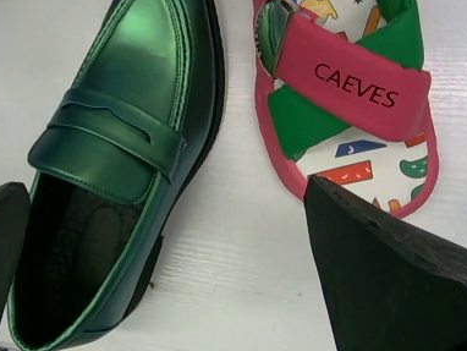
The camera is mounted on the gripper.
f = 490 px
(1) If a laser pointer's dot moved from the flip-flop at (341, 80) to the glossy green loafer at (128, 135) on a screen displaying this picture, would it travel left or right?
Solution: Left.
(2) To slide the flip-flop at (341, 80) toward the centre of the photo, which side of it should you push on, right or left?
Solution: Right.
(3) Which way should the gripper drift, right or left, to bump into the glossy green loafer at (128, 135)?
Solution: Left.
